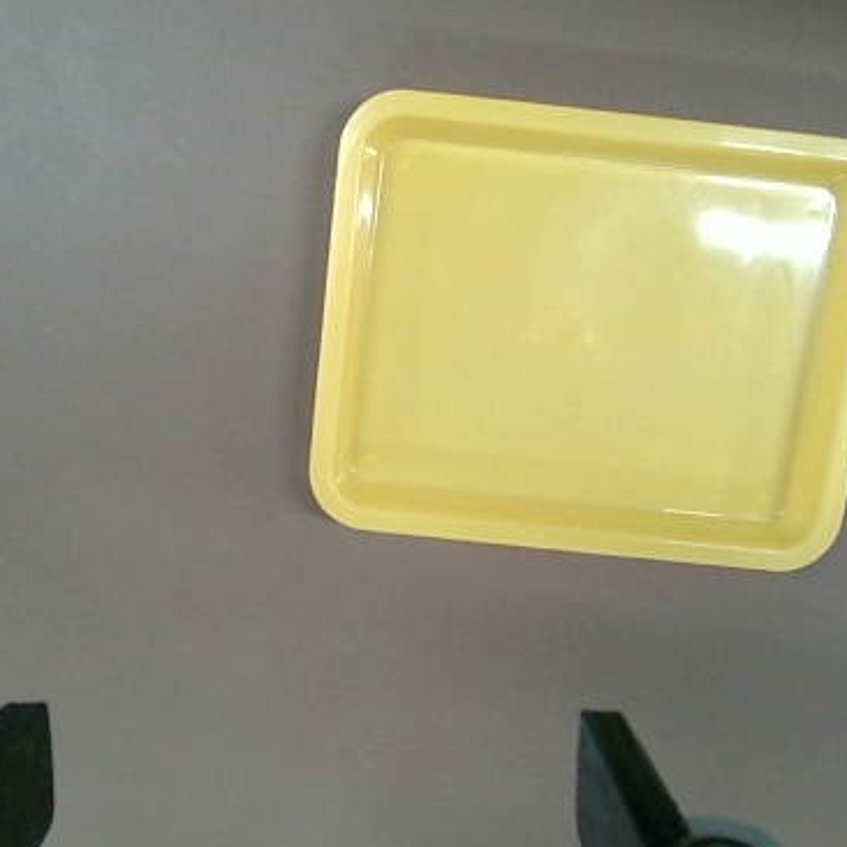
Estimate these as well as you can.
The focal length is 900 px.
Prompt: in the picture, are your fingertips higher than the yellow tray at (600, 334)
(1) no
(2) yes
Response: 1

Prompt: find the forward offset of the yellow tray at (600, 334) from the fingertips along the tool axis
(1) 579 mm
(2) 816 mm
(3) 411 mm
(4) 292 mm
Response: 3

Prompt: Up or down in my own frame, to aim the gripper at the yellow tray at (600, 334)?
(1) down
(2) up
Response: 2

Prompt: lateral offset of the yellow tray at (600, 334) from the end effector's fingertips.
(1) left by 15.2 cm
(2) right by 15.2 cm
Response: 2

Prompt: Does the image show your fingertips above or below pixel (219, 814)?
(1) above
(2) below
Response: 1

